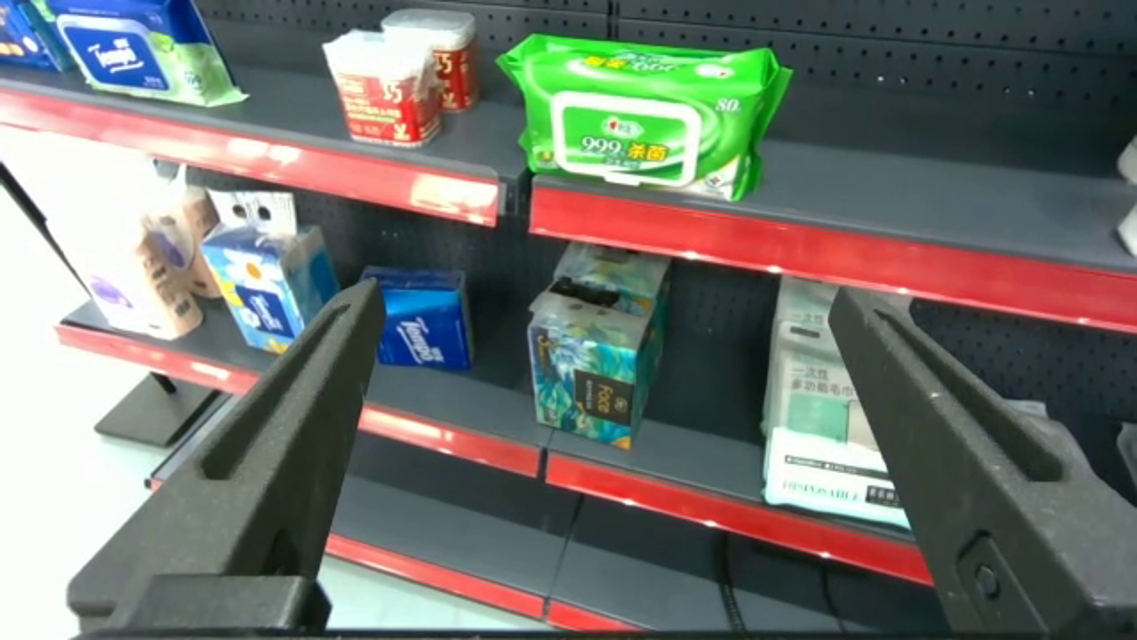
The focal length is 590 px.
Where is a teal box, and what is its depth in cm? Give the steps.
Location: (274, 272)
Edges: (225, 301), (326, 253)
Apparent span = sqrt((326 - 225)^2 + (301 - 253)^2) = 112 px
Physical span ≈ 14.9 cm
Distance from the camera = focal length * physical span / apparent span = 590 * 14.9 / 112 = 78.5 cm
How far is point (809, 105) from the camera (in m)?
0.61
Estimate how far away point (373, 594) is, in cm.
102.1
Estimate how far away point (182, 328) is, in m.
0.86
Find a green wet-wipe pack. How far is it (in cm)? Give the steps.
Location: (649, 114)
Edges: (526, 109), (766, 126)
Apparent span = sqrt((766 - 526)^2 + (126 - 109)^2) = 241 px
Physical span ≈ 18.0 cm
Distance from the camera = focal length * physical span / apparent span = 590 * 18.0 / 241 = 44.1 cm
